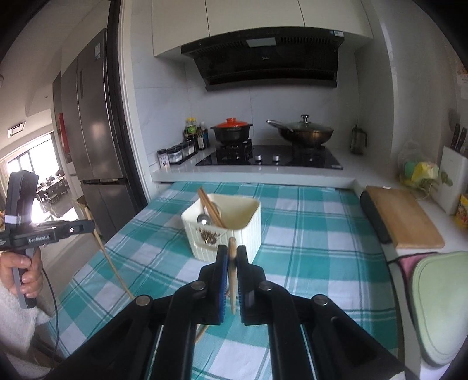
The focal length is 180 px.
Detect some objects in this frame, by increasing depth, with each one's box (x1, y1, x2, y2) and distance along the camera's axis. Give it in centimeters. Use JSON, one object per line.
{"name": "metal spoon", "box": [197, 213, 212, 225], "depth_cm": 45.8}
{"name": "white plastic basket", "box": [181, 194, 261, 263], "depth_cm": 46.7}
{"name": "black pot with red lid", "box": [211, 118, 253, 145], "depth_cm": 95.3}
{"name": "black gas stove", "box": [196, 139, 343, 170], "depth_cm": 99.5}

